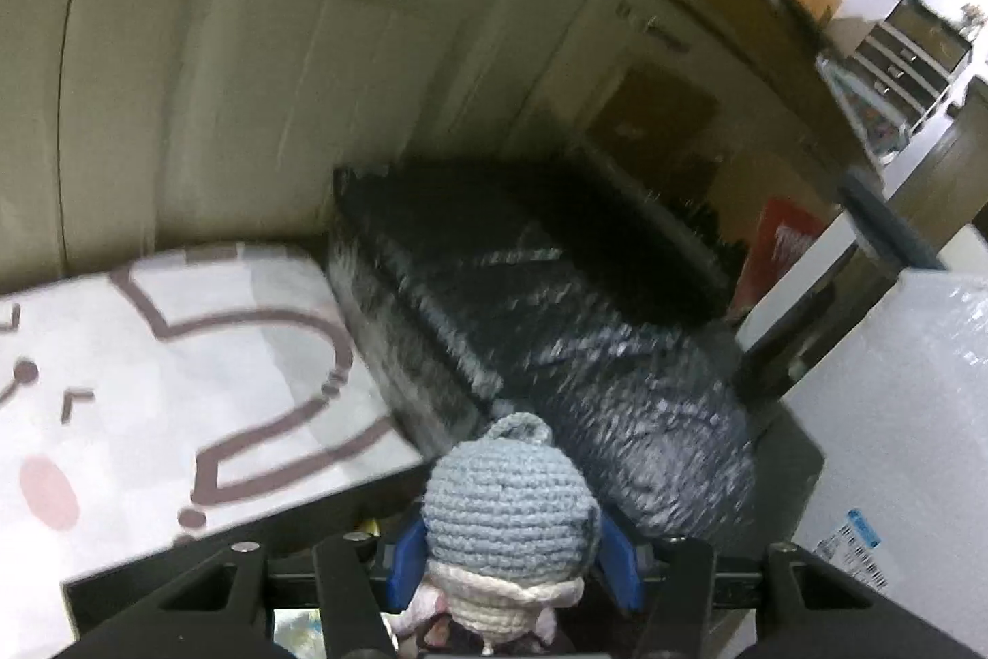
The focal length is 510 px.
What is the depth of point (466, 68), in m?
0.32
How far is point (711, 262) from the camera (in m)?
0.33
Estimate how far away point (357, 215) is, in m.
0.29
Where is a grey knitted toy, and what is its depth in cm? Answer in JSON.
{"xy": [511, 516], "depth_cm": 12.4}
